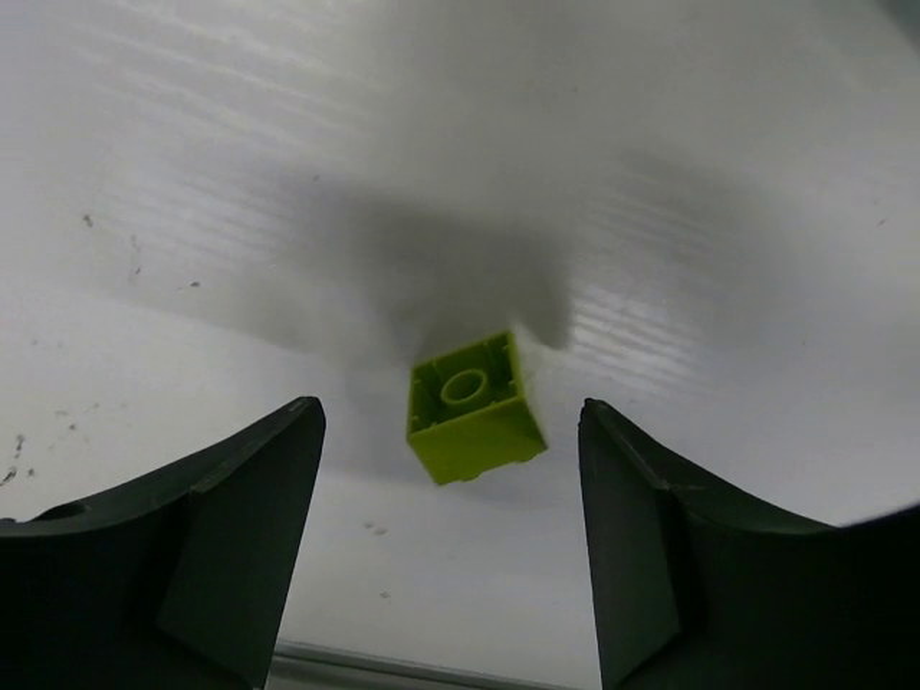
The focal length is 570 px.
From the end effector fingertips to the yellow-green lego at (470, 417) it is 0.6 in.
